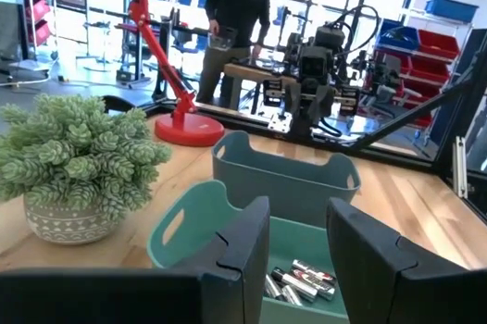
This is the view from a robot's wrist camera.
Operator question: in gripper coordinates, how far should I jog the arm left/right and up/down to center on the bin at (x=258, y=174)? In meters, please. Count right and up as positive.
-0.030, -0.091
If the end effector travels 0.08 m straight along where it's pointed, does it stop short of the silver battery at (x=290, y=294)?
yes
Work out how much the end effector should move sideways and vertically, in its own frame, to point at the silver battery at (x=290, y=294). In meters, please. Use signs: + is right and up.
0.005, -0.159
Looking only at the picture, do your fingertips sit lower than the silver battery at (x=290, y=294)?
no
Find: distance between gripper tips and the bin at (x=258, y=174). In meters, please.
0.274
